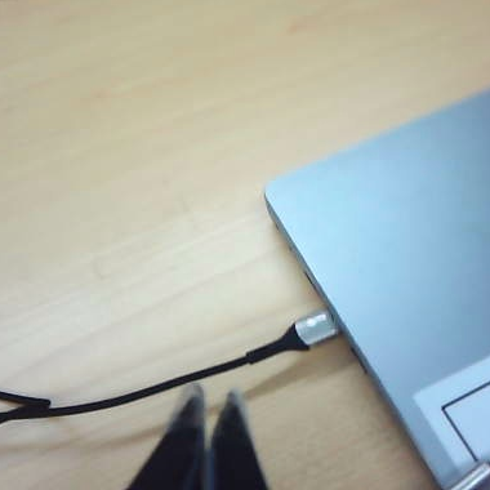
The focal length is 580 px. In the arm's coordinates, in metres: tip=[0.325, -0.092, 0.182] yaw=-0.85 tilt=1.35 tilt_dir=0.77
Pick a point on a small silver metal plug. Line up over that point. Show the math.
Small silver metal plug: at (315, 328)
Spot straight below the gripper: below the image
Offset right in the image ~ 0.004 m
Offset up in the image ~ 0.102 m
Image right, in the arm's axes = (cos(yaw), sin(yaw)) = (cos(-0.85), sin(-0.85)) = (0.660, -0.751)
Image up, in the arm's axes = (-sin(yaw), cos(yaw)) = (0.751, 0.660)
Move = offset right * image right + offset up * image up = 0.004 * (0.660, -0.751) + 0.102 * (0.751, 0.660) = (0.079, 0.064) m
New position = tip + move = (0.325, -0.092) + (0.079, 0.064) = (0.404, -0.028) m
Distance to move = sqrt(0.079**2 + 0.064**2) = 0.102 m
Lined up before the move (within 0.02 m)? 0.102 >= 0.02, so no
